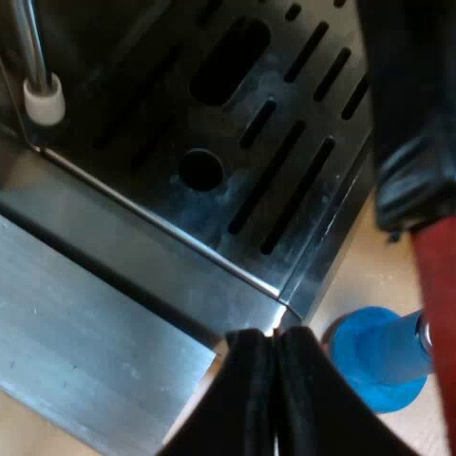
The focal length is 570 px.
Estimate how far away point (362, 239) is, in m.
0.308
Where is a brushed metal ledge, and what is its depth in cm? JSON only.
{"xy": [53, 323], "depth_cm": 20.9}
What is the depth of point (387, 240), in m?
0.300
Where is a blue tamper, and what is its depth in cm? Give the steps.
Position in the image: (382, 357)
Edges: (377, 307), (383, 412)
Span in pixels = √((383 - 377)² + (412 - 307)²) = 105 px
Actual span ≈ 5.0 cm
Depth = focal length · actual span / span in pixels = 570 · 5.0 / 105 = 27.1 cm
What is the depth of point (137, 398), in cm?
20.8
